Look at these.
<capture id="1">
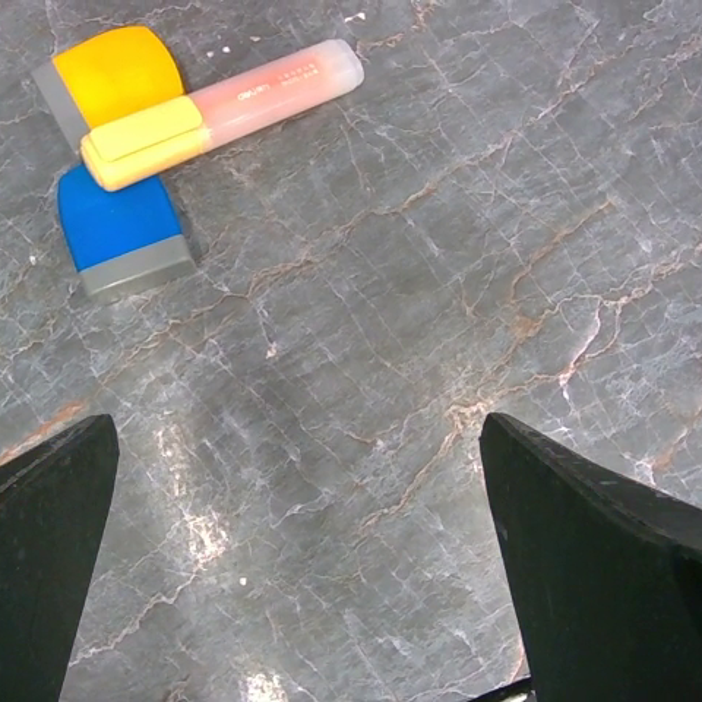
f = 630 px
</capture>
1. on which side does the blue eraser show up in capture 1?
Left
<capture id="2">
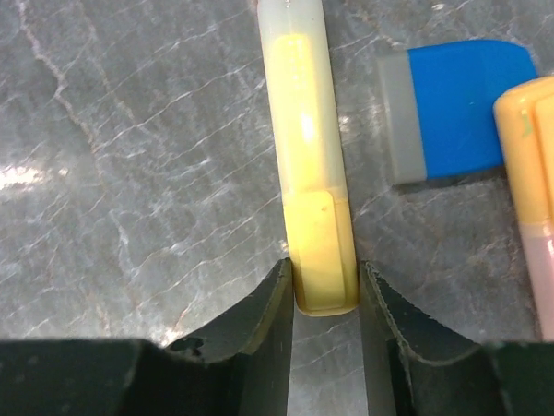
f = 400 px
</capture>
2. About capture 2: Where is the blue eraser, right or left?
Right
